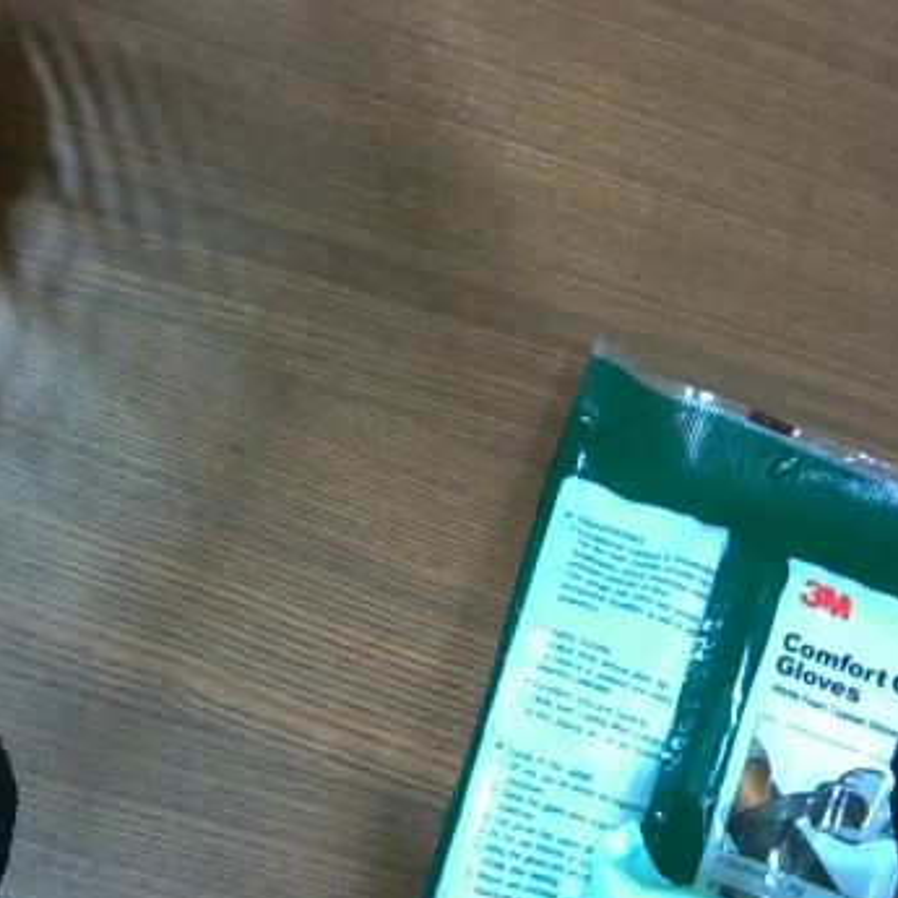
> What forward advance puts the fingertips level with the green glove pack? Measure in centimetres.
12.4
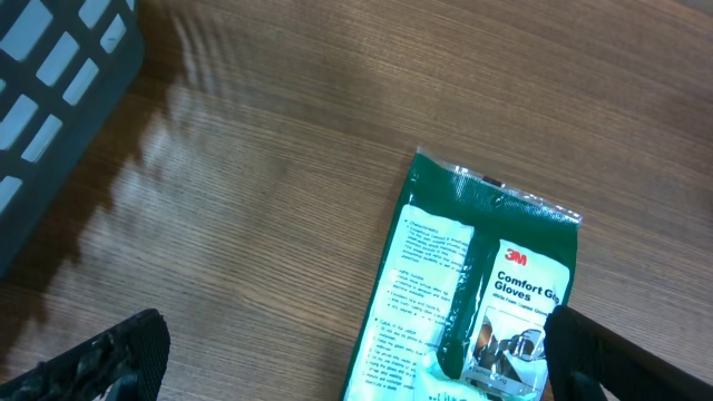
> What forward advance puts the fingertips level with the green glove pack? Measure in centimetres.
12.4
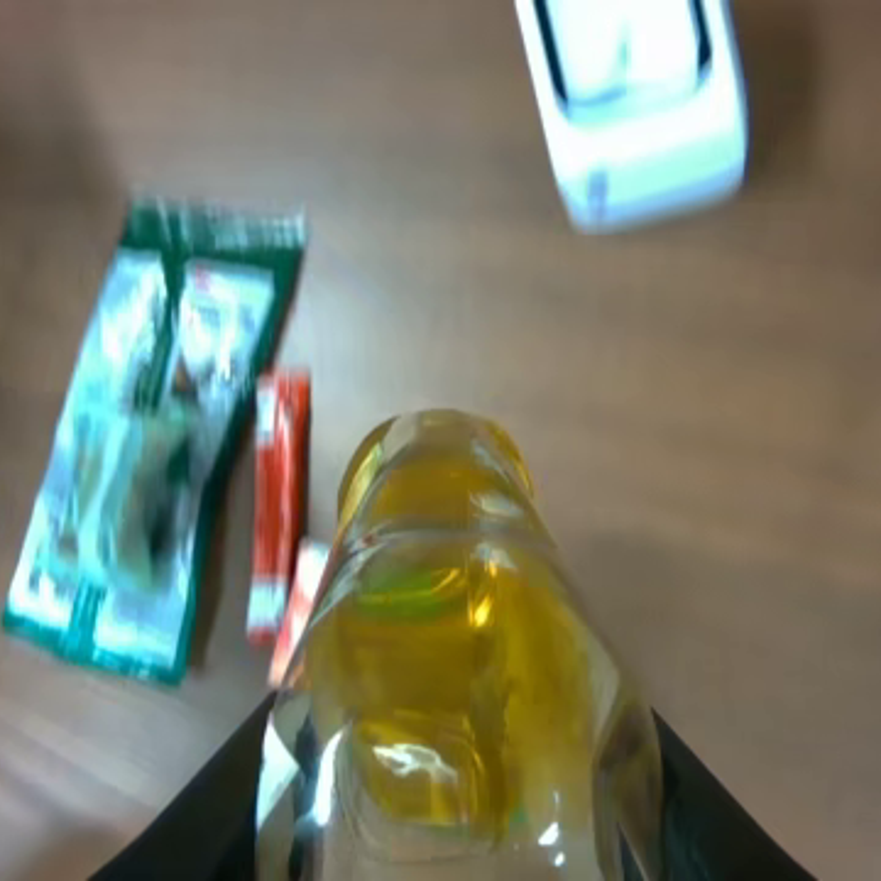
> What forward advance puts the fingertips level with the red printed packet at <282, 387>? Measure in centimetres.
37.2
